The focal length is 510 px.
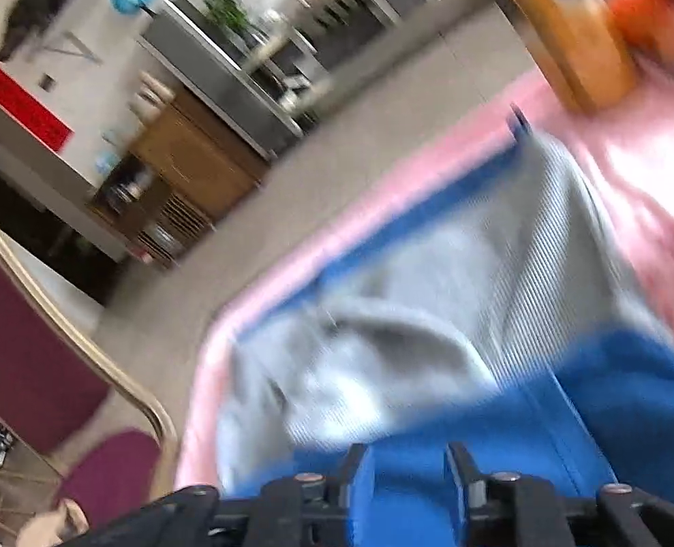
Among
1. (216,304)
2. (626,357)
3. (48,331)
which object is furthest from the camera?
(216,304)

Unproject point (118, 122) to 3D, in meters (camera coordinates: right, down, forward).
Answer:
(-1.171, -0.815, 2.470)

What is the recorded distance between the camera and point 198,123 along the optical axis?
2234 millimetres

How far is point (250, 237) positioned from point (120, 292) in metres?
1.823

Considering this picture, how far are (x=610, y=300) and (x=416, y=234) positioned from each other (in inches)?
9.56

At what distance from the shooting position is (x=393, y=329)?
392mm

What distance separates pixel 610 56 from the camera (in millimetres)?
384

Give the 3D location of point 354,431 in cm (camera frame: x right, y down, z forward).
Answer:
(1.0, 10.7, 33.6)

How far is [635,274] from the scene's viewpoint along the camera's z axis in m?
0.293

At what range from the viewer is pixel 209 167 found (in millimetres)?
2318

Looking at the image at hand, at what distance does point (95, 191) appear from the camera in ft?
8.055

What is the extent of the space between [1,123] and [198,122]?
146.4 centimetres

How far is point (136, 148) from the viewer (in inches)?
88.70

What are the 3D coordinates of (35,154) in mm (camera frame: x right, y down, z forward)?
(-1874, -775, 2701)

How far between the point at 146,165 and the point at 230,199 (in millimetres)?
449

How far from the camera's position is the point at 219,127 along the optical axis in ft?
7.641

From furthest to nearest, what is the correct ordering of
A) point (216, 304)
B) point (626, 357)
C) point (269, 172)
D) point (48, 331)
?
point (269, 172), point (216, 304), point (48, 331), point (626, 357)

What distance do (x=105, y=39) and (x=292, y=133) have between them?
1112 millimetres

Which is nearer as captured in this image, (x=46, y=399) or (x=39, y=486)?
(x=46, y=399)

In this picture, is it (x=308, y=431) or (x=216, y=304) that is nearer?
(x=308, y=431)

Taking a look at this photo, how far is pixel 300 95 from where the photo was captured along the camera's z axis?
2297mm

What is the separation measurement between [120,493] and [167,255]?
7.236ft

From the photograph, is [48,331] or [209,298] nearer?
[48,331]
